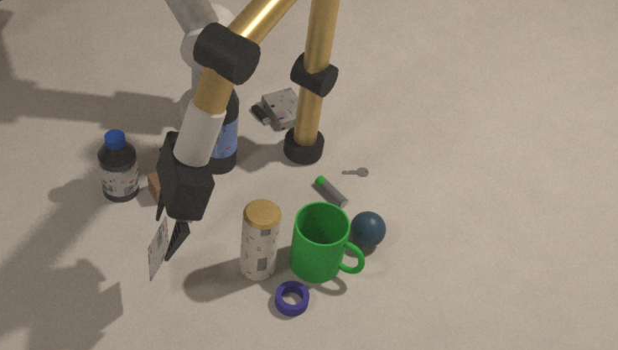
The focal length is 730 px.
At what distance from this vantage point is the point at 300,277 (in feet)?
3.58

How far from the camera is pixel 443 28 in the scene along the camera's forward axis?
1559mm

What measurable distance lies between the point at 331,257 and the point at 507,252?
1.029 ft

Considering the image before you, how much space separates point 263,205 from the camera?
3.309 ft

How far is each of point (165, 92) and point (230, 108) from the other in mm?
263

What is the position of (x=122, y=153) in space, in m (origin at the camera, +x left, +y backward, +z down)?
(0.278, -1.090, -0.033)

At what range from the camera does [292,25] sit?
59.28 inches

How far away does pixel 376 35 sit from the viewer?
151.5 cm

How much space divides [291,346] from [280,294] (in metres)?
0.08

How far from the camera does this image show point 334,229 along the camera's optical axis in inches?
43.51

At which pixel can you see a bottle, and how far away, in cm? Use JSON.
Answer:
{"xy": [118, 168], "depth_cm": 109.4}

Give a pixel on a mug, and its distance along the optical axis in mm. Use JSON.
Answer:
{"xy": [322, 231], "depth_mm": 1123}

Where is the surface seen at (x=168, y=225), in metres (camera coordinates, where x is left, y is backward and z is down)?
(0.217, -1.134, 0.078)

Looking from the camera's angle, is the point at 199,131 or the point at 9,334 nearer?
the point at 199,131

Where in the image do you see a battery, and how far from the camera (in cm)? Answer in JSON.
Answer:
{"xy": [331, 191], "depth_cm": 119.4}

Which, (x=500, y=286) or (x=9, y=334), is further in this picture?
(x=500, y=286)

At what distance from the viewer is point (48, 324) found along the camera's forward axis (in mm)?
1001

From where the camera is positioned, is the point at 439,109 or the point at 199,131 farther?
the point at 439,109

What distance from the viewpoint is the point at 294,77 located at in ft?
3.71

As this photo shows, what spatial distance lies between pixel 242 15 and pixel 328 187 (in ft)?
1.40

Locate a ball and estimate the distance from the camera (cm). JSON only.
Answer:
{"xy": [367, 229], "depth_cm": 110.7}
